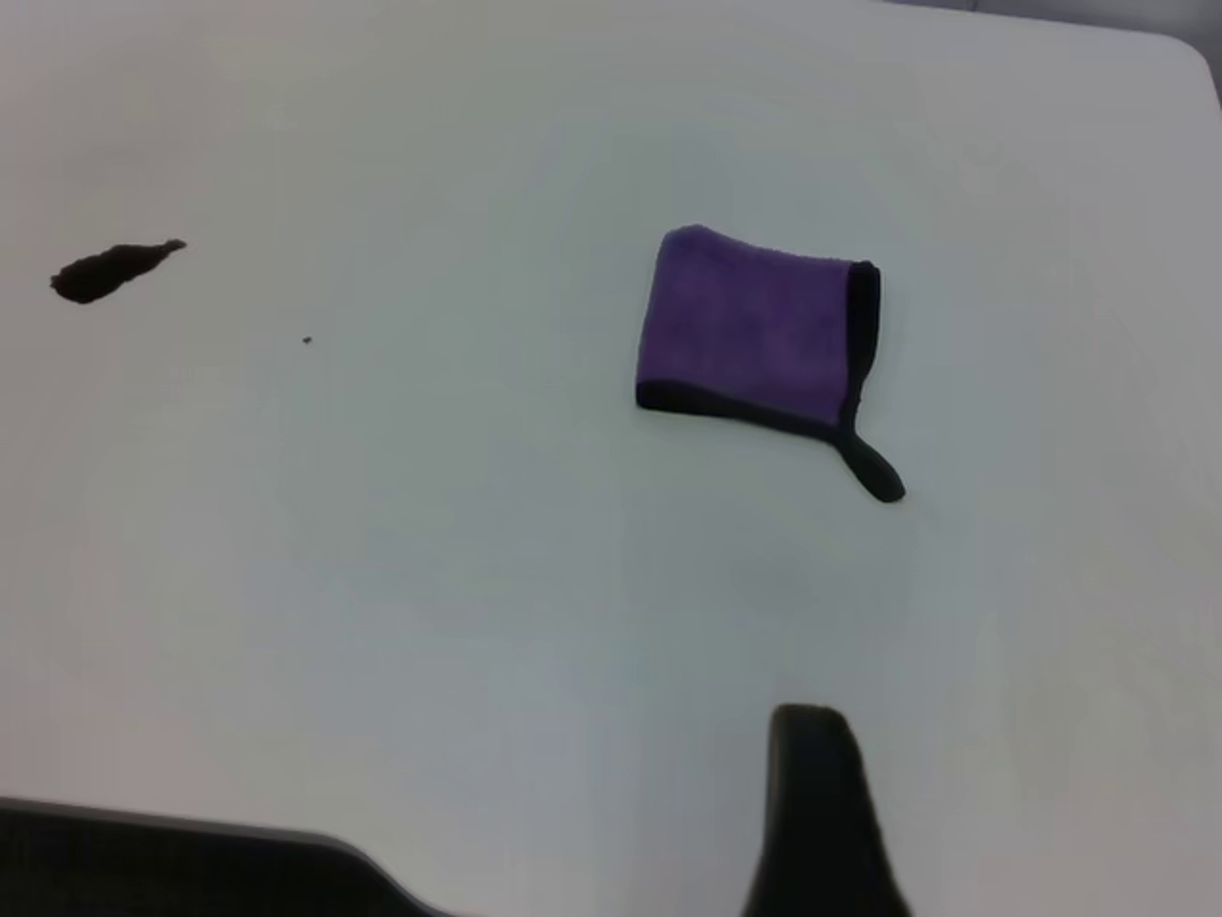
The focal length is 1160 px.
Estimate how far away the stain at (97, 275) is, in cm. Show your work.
True size: about 6.3 cm
Opposite edges: (57, 295), (170, 239)
Size in pixels = sqrt((170 - 57)^2 + (295 - 239)^2) = 126 px
Distance = focal length * true size / size in pixels = 1160 * 6.3 / 126 = 58.0 cm
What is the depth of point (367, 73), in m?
0.703
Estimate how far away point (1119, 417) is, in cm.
58.6
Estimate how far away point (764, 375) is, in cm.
57.7
